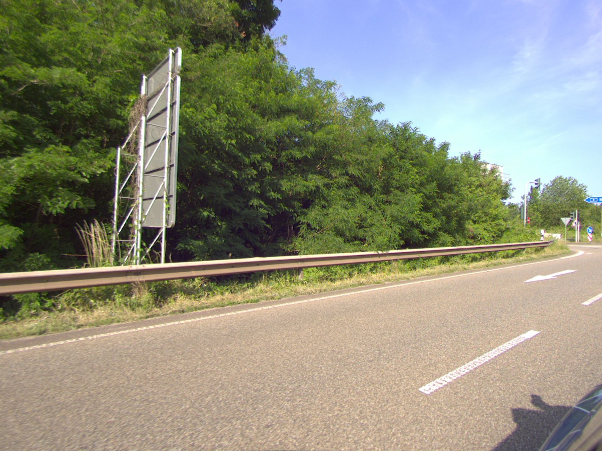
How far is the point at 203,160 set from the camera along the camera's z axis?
11.7 m

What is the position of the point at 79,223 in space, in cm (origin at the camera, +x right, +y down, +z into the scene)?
(-884, -10, 1457)

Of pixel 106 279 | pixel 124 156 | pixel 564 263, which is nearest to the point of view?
pixel 106 279

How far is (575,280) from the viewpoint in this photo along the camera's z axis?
10.7m

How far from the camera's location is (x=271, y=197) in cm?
1505

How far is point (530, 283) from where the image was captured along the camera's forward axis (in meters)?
9.93

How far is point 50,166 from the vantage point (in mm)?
7974

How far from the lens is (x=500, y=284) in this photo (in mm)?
9606

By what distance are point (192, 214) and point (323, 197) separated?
5.65 meters

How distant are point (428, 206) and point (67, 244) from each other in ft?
50.7

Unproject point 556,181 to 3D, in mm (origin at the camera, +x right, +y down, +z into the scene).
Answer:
(46690, -7830, 70318)

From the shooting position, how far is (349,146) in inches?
650

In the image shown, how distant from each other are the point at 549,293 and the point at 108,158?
10388 millimetres

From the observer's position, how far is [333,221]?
14467mm

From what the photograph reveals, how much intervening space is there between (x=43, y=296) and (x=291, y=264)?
19.7ft

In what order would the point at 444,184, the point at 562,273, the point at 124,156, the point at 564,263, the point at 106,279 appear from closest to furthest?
1. the point at 106,279
2. the point at 124,156
3. the point at 562,273
4. the point at 564,263
5. the point at 444,184

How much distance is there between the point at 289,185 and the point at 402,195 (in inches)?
200

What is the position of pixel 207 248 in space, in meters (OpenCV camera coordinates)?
(-3.11, 0.75, 12.31)

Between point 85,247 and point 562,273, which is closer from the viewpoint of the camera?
point 562,273

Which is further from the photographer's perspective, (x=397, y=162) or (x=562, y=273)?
(x=397, y=162)

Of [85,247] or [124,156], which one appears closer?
[124,156]

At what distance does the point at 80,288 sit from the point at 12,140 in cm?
447

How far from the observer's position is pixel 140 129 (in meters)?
8.96
